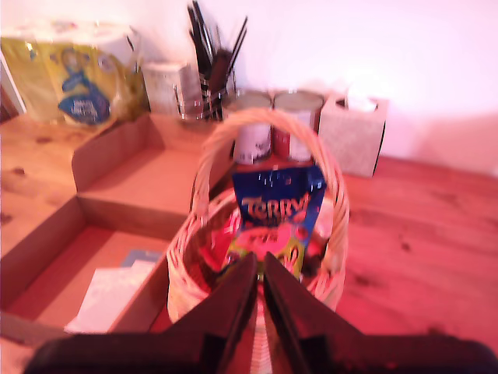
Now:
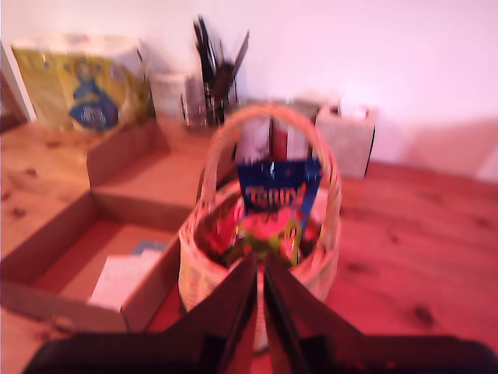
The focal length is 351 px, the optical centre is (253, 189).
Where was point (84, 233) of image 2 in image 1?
[72, 241]
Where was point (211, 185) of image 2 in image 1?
[203, 196]
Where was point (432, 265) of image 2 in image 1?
[447, 277]
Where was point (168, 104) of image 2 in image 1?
[162, 96]
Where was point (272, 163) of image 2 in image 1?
[271, 172]
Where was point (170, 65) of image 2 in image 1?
[164, 53]
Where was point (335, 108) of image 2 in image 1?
[342, 100]
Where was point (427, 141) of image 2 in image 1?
[442, 135]
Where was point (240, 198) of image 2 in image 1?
[236, 209]
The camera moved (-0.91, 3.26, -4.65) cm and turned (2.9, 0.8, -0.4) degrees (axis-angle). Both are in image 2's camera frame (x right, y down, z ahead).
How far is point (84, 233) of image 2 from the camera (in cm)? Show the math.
Match in image 1: (72, 241)
Lens distortion: small
Without the rotation = (72, 241) rotated by (-2.9, -0.8, 0.4) degrees = (64, 258)
Disparity in y = 258 - 233 = 25 px
Pixels from centre = 258 - 189 = 69 px
Depth = (focal length * move down - pixels from centre * move ahead) / disparity = (351 * 3.26 - 69 * (-4.65)) / 25 = (1144.26 - (-320.85)) / 25 = 1465.11 / 25 = 58.6 cm
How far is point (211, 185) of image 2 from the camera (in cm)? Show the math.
Match in image 1: (203, 196)
Lens distortion: small
Without the rotation = (203, 196) rotated by (-2.9, -0.8, 0.4) degrees = (198, 213)
Disparity in y = 213 - 185 = 28 px
Pixels from centre = 213 - 189 = 24 px
Depth = (focal length * move down - pixels from centre * move ahead) / disparity = (351 * 3.26 - 24 * (-4.65)) / 28 = (1144.26 - (-111.6)) / 28 = 1255.86 / 28 = 44.9 cm
